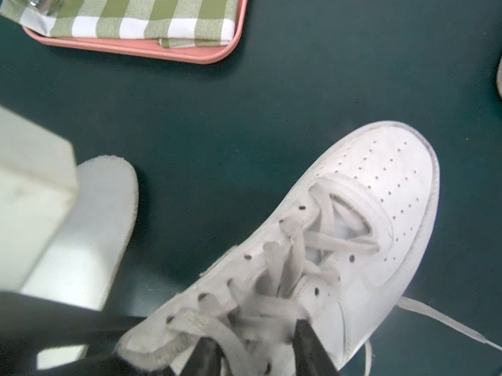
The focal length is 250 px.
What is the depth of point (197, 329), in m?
0.090
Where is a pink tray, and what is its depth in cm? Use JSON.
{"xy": [142, 48], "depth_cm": 23.3}
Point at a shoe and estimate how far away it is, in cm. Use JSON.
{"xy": [325, 266], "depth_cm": 13.1}
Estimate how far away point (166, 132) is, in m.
0.231
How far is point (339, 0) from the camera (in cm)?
24.2
